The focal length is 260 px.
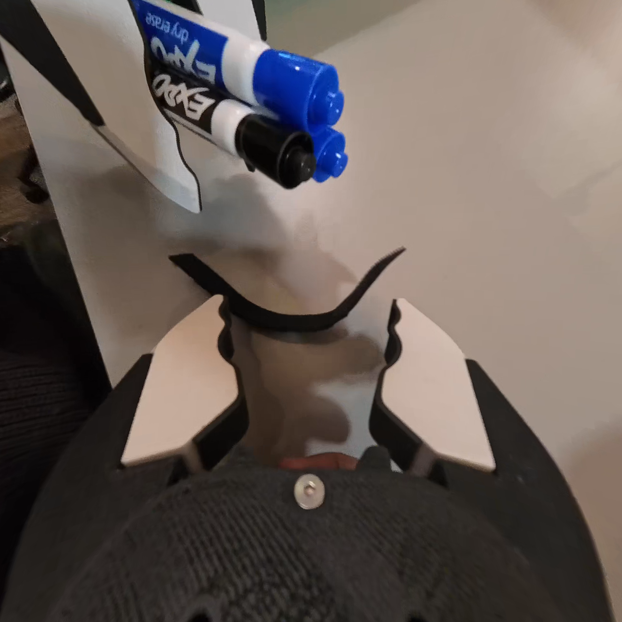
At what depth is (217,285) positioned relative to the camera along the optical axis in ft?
0.547

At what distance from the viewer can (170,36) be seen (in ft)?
0.295

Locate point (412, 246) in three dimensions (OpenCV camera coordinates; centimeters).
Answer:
(6.9, -4.4, 17.7)

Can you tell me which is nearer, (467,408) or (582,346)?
(467,408)

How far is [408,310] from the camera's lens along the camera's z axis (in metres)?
0.115

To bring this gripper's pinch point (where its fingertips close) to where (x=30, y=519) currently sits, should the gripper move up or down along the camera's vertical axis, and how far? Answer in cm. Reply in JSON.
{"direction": "down", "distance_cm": 4.6}

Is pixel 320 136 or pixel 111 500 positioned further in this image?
pixel 320 136

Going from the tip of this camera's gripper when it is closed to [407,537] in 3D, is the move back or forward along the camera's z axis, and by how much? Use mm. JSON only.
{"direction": "back", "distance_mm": 101}

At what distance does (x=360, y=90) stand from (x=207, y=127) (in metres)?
0.174

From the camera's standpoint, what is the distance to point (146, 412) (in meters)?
0.069

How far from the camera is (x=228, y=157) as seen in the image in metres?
0.191

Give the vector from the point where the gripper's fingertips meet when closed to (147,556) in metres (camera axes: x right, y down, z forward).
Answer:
(-0.026, 0.046, -0.104)

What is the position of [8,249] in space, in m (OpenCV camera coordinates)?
(-0.281, -0.057, 0.242)

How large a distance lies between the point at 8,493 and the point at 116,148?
0.557ft

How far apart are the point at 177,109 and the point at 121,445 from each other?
0.384 ft

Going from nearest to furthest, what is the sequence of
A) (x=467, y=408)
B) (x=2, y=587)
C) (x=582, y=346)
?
(x=467, y=408) < (x=2, y=587) < (x=582, y=346)

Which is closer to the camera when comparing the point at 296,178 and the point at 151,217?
the point at 296,178

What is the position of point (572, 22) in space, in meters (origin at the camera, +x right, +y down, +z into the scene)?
(0.228, -0.252, 0.228)

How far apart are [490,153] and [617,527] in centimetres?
24.1

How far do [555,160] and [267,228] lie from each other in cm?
22.0

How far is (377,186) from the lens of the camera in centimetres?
18.7

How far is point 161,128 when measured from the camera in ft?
0.358

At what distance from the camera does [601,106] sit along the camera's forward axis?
0.207 m

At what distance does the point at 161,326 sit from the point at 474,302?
197 mm

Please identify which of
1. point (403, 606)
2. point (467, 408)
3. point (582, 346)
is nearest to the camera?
point (403, 606)

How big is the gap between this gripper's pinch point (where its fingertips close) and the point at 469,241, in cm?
12.0

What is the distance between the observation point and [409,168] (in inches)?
7.53
